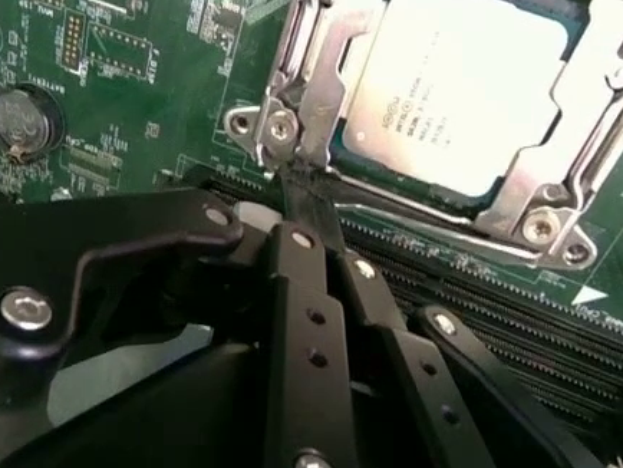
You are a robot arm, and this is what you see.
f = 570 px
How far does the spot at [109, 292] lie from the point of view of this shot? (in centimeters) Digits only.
9
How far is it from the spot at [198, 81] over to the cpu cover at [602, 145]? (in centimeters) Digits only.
10
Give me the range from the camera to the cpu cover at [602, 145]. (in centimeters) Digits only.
14
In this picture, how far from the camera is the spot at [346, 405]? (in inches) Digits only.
3
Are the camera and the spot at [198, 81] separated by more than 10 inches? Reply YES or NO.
NO.
